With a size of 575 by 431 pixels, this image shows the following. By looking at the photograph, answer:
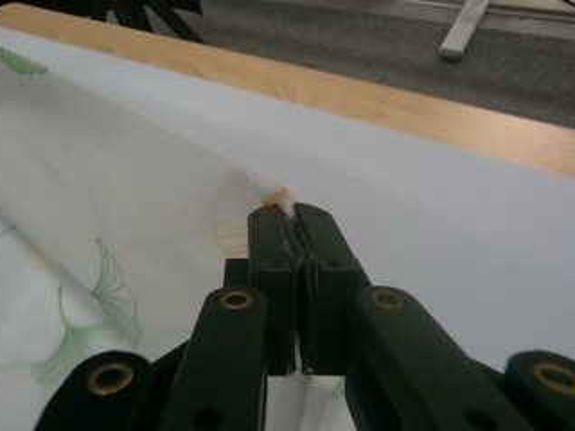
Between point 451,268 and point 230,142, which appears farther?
point 230,142

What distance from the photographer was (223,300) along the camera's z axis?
0.244 feet

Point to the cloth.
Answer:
(142, 189)

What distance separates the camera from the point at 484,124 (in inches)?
11.50

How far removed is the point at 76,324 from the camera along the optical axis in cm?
21.3

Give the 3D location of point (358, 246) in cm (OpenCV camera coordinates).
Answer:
(3.9, 1.8, 22.5)

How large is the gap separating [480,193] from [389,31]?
1.367m

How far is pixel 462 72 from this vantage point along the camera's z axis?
4.172ft

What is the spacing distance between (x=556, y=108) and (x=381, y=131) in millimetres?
1157

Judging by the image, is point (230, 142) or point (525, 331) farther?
point (230, 142)

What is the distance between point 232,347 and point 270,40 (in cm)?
155.3

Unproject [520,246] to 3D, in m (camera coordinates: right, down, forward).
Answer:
(0.123, 0.017, 0.218)

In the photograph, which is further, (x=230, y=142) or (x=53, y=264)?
(x=230, y=142)

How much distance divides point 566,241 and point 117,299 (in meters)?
0.244

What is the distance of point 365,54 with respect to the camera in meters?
1.361

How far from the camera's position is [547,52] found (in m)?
1.289

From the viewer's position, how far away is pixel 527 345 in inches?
7.56

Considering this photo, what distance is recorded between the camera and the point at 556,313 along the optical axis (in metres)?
0.199
